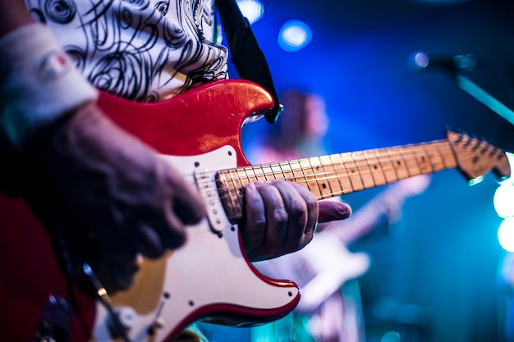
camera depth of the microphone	1387 mm
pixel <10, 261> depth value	685 mm
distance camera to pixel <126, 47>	775 mm
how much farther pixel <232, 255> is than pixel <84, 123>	151 mm
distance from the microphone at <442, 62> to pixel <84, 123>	997 mm
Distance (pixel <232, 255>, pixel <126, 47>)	308 mm
